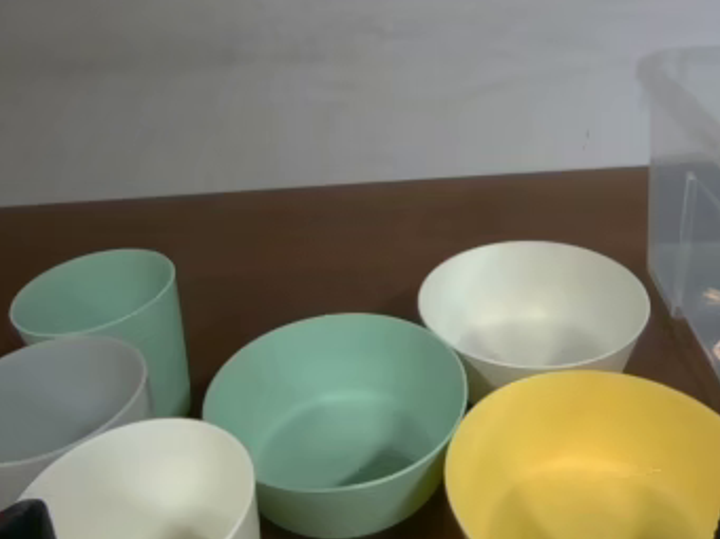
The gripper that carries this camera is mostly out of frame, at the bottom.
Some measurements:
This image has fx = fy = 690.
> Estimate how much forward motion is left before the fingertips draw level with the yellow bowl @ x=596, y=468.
17.6 centimeters
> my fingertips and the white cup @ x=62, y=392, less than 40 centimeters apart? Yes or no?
yes
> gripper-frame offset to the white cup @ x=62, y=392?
14.5 centimeters left, 9.9 centimeters down, 17.8 centimeters forward
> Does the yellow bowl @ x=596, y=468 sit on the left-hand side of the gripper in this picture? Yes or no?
no
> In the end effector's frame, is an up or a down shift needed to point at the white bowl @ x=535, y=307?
down
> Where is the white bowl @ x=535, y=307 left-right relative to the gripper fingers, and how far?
8.5 centimeters right
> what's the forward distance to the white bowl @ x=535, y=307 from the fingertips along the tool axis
30.0 centimeters
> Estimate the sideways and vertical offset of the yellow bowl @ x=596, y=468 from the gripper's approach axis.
9.3 centimeters right, 13.9 centimeters down
